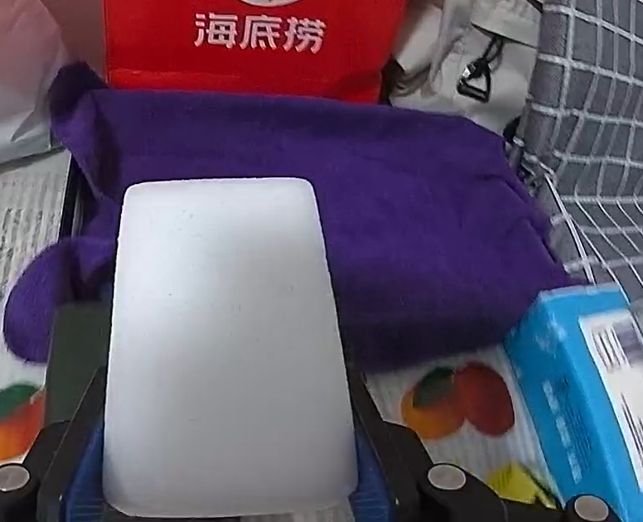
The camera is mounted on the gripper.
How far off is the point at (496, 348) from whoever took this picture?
Looks like 33.4 cm.

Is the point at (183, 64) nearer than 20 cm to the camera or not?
nope

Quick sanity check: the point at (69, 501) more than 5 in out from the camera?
nope

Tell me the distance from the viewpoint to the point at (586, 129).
41.0 cm.

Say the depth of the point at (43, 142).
The point at (43, 142) sits about 32.2 cm away.

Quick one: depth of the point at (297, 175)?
The camera is 38.4 cm from the point at (297, 175).

